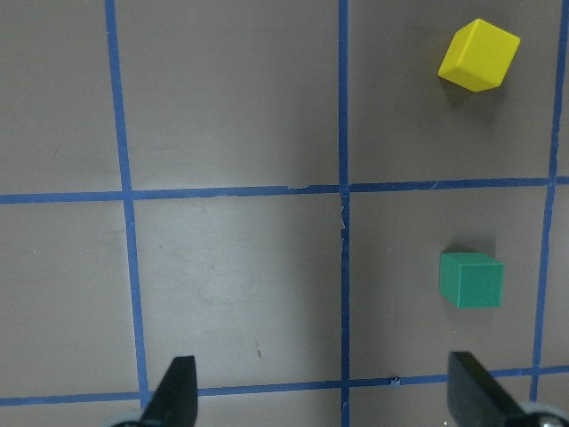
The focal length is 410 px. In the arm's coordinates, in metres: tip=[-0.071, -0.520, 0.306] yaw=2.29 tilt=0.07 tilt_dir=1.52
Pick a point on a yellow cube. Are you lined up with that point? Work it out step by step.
Yellow cube: pixel (481, 52)
Spot straight below the gripper: (284, 223)
Offset right in the image ≈ 0.193 m
Offset up in the image ≈ 0.174 m
Image right, in the arm's axes = (cos(yaw), sin(yaw)) = (cos(2.29), sin(2.29)) = (-0.659, 0.752)
Image up, in the arm's axes = (-sin(yaw), cos(yaw)) = (-0.752, -0.659)
Move = offset right × image right + offset up × image up = 0.193 × (-0.659, 0.752) + 0.174 × (-0.752, -0.659) = (-0.258, 0.030) m
Target = tip + move = (-0.071, -0.520) + (-0.258, 0.030) = (-0.329, -0.490) m
Length of the move = √((-0.258)² + 0.030²) = 0.260 m
Lined up (within 0.02 m)? 0.260 ≥ 0.02, so no
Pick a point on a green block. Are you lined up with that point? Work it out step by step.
Green block: pixel (471, 276)
Spot straight below the gripper: (284, 223)
Offset right in the image ≈ 0.196 m
Offset up in the image ≈ -0.052 m
Image right, in the arm's axes = (cos(yaw), sin(yaw)) = (cos(2.29), sin(2.29)) = (-0.659, 0.752)
Image up, in the arm's axes = (-sin(yaw), cos(yaw)) = (-0.752, -0.659)
Move = offset right × image right + offset up × image up = 0.196 × (-0.659, 0.752) + (-0.052) × (-0.752, -0.659) = (-0.090, 0.182) m
Target = tip + move = (-0.071, -0.520) + (-0.090, 0.182) = (-0.161, -0.338) m
Length of the move = √((-0.090)² + 0.182²) = 0.203 m
Lined up (within 0.02 m)? 0.203 ≥ 0.02, so no
